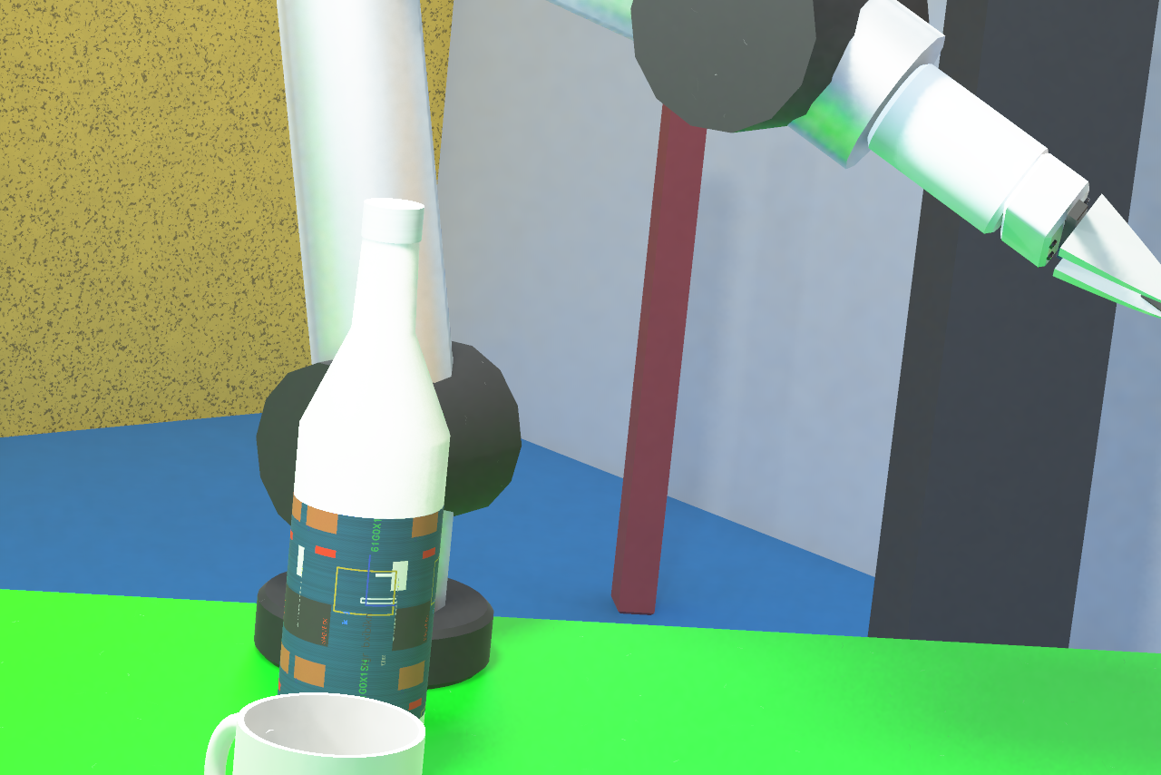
Report the depth value at the bottle at <369, 492>. Measure in m.
Answer:
1.53 meters
I need to know which is nearer the camera, point <1077, 256> or point <586, 649>.
Answer:
point <1077, 256>
For this image, determine the depth of point <442, 648>. Measure in m.
Answer:
1.75 meters
Is distance camera to point <525, 333> smaller than 9 meters? Return a boolean.
Answer:
true
The bottle at <369, 492> and point <1077, 256>: distance (m)?
Answer:
0.36 meters
How much distance lies between point <525, 333> and point <586, 649>, point to point (m)?
Answer:
3.19 meters
Ranking point <237, 703> and point <850, 437> by distance from the camera, which comes out farther?
Answer:
point <850, 437>
7 meters: is point <451, 270> farther than that from the camera? Return a boolean.
Answer:
false
